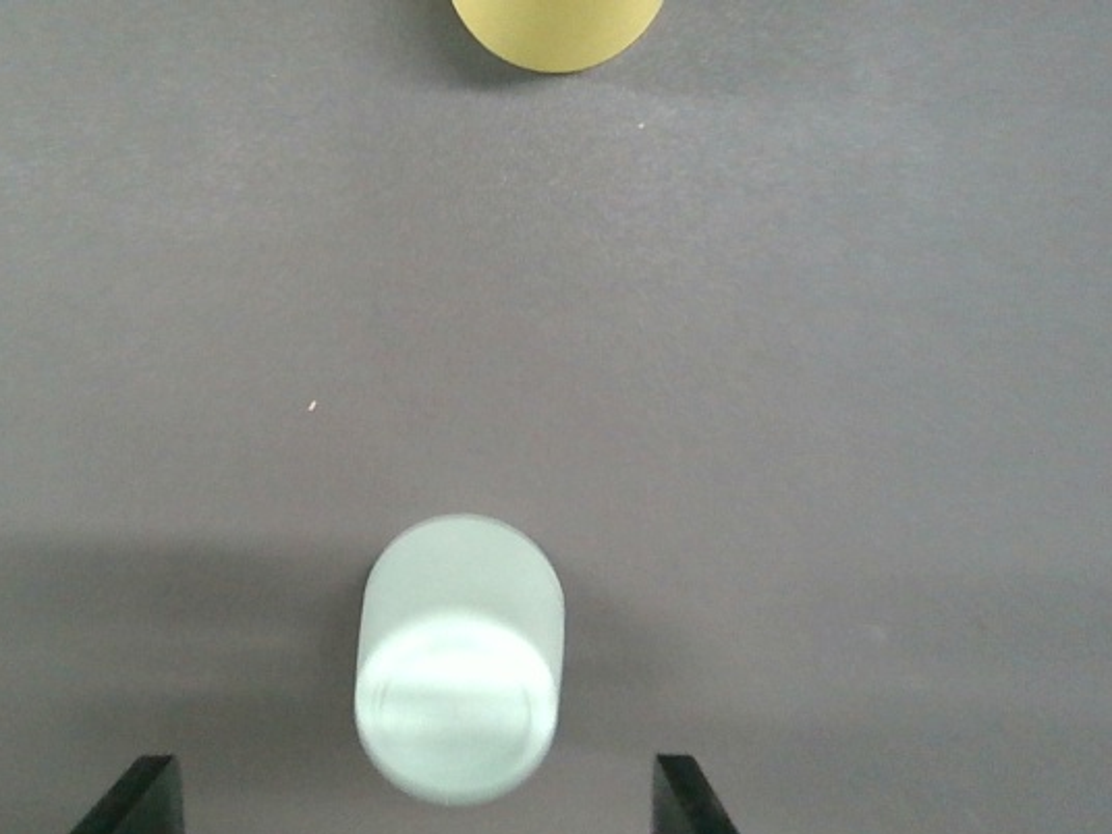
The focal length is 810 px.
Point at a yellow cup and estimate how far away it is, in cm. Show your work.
Location: (546, 36)
Endpoints: (476, 36), (640, 36)
Size in the image = 640 - 476 = 164 px
Actual size ≈ 5.2 cm
Depth = focal length × actual size / size in the image = 810 × 5.2 / 164 = 25.7 cm
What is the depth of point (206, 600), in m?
0.300
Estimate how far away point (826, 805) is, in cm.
30.8
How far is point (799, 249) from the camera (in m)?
0.272
